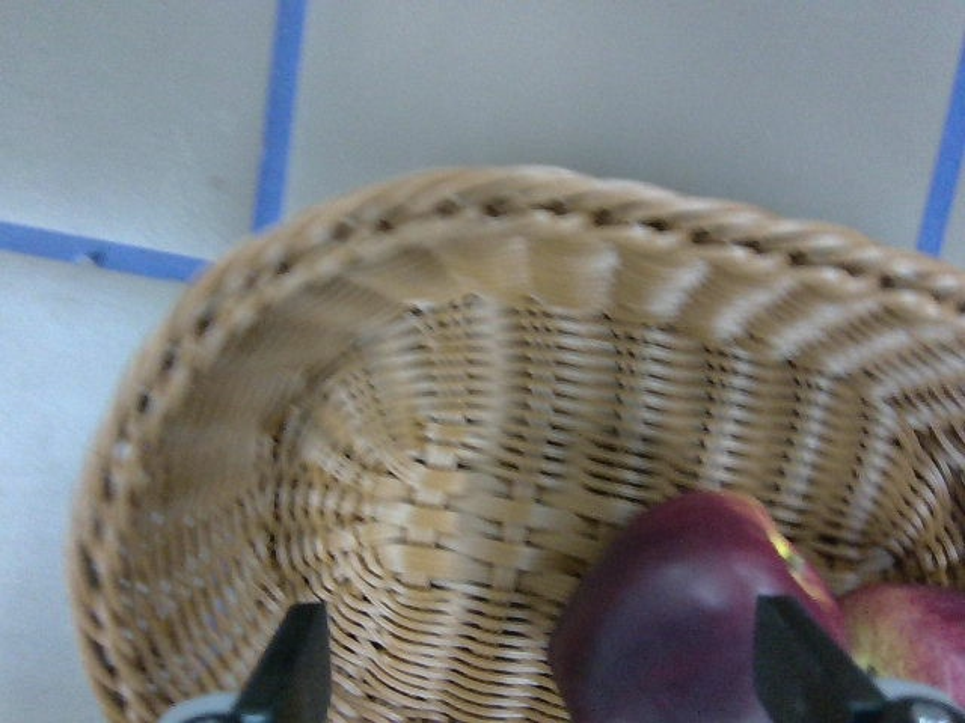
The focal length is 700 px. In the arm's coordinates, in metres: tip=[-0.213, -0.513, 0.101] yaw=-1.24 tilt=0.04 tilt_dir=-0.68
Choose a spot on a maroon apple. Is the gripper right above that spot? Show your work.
Maroon apple: pixel (679, 618)
Spot straight below the gripper: (511, 500)
Offset right in the image ≈ 0.043 m
Offset up in the image ≈ -0.019 m
Image right, in the arm's axes = (cos(yaw), sin(yaw)) = (cos(-1.24), sin(-1.24)) = (0.325, -0.946)
Image up, in the arm's axes = (-sin(yaw), cos(yaw)) = (0.946, 0.325)
Move = offset right × image right + offset up × image up = 0.043 × (0.325, -0.946) + (-0.019) × (0.946, 0.325) = (-0.004, -0.047) m
New position = tip + move = (-0.213, -0.513) + (-0.004, -0.047) = (-0.217, -0.560) m
Distance to move = √((-0.004)² + (-0.047)²) = 0.047 m
Lined up (within 0.02 m)? 0.047 ≥ 0.02, so no
